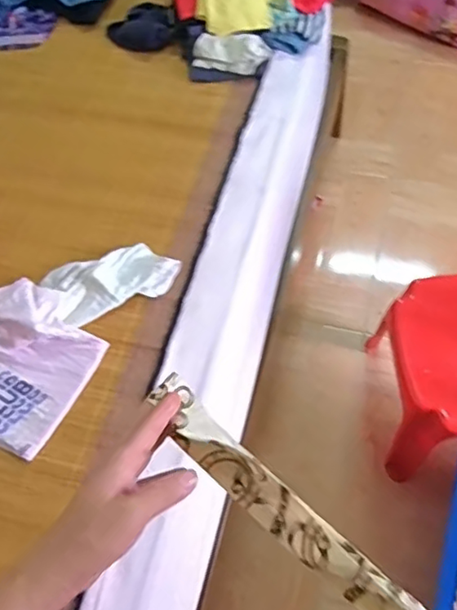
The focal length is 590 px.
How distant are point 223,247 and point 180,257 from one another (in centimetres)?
7.3

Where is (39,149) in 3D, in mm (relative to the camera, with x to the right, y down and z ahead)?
(-366, -303, 1152)

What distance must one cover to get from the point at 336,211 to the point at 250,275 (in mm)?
697

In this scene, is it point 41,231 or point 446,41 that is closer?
point 41,231

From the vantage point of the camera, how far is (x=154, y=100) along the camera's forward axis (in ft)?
3.876

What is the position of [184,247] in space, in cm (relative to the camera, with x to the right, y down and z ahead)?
(-7.4, -9.7, 99.7)

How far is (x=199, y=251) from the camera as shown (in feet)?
3.267

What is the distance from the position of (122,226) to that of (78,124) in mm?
282

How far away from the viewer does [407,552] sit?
116.9cm

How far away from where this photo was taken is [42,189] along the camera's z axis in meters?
1.101

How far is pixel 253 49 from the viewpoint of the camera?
3.758ft

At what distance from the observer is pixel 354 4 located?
6.419 feet

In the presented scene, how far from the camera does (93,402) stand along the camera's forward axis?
89.7 cm

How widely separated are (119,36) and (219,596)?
1190 millimetres

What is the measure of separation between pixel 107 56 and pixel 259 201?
496 mm

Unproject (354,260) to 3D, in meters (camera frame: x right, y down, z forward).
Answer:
(0.335, -0.117, 1.560)

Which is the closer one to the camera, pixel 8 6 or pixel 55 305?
pixel 55 305

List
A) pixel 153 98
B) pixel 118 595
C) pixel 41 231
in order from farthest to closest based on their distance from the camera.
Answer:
pixel 153 98, pixel 41 231, pixel 118 595

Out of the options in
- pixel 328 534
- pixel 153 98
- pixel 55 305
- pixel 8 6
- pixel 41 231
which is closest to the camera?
pixel 328 534

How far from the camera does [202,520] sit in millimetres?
853

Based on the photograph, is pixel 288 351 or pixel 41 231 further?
pixel 288 351

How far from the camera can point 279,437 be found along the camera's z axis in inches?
58.28

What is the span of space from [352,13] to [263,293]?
53.82 inches
